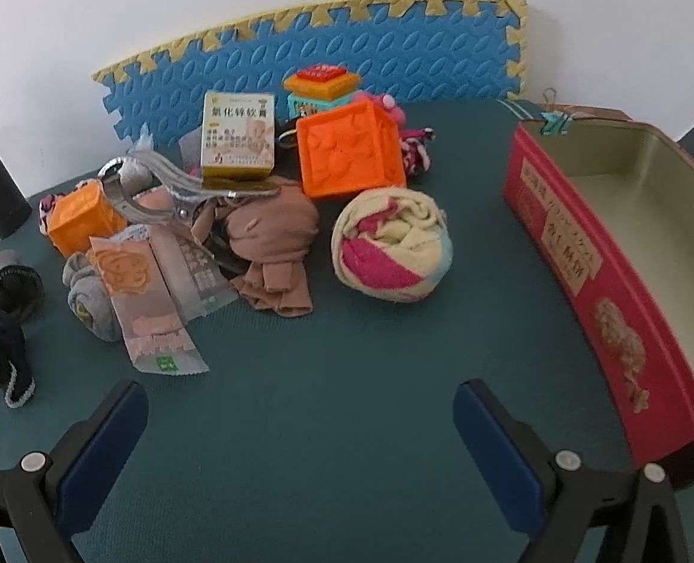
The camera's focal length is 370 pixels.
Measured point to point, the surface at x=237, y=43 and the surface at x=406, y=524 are 481mm apart.
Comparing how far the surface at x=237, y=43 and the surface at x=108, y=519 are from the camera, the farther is the surface at x=237, y=43.
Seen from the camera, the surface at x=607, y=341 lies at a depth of 155mm.
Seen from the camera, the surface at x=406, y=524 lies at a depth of 132mm.
